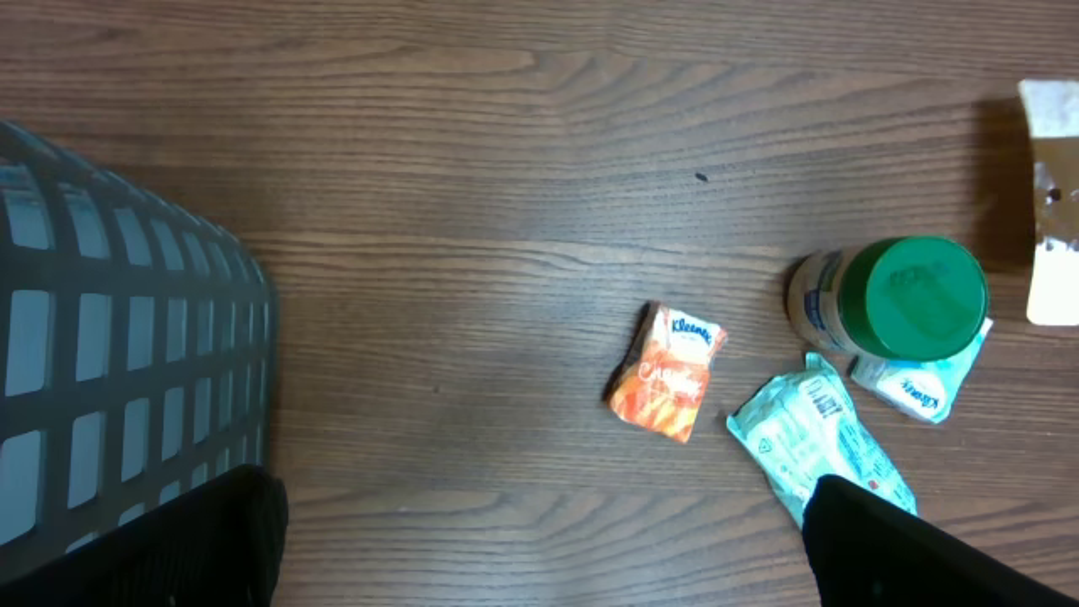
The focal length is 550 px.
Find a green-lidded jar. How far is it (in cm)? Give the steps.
Position in the image: (889, 295)
Opposite edges: (888, 240), (888, 358)
Span in the image = 358 - 240 = 118 px
Physical span ≈ 6.1 cm
Depth = focal length · physical span / span in the image = 550 · 6.1 / 118 = 28.4 cm
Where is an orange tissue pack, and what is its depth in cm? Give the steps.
Position in the image: (665, 373)
Opposite edges: (645, 427), (687, 315)
Span in the image = √((687 - 645)² + (427 - 315)²) = 120 px
Physical span ≈ 7.2 cm
Depth = focal length · physical span / span in the image = 550 · 7.2 / 120 = 33.0 cm
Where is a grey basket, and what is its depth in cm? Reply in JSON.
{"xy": [140, 295], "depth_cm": 19.2}
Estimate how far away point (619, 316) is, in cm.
35.7
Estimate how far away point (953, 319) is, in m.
0.278
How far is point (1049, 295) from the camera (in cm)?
33.1
